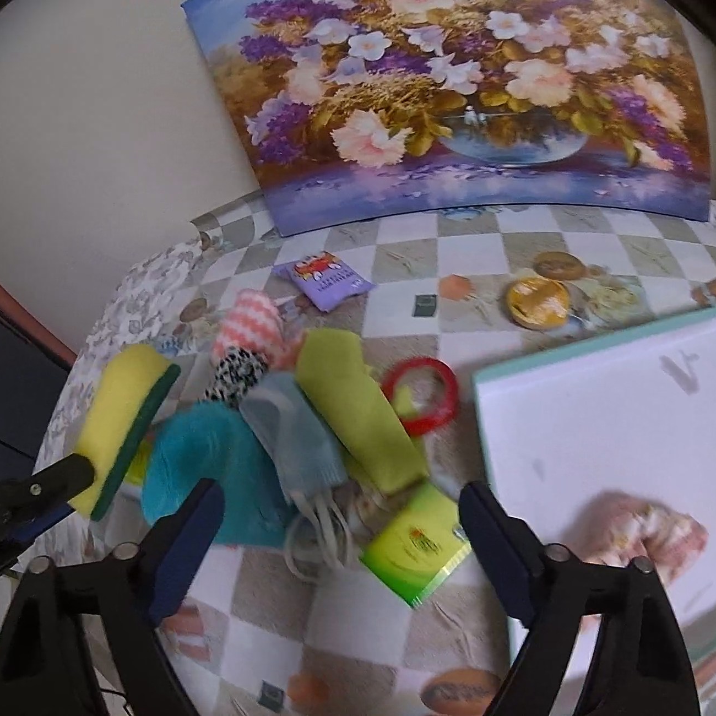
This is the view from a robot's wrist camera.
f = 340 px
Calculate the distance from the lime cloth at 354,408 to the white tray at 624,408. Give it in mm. 194
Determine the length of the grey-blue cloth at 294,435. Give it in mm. 78
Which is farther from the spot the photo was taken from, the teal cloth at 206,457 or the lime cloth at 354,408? lime cloth
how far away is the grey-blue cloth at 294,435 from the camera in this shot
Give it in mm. 198
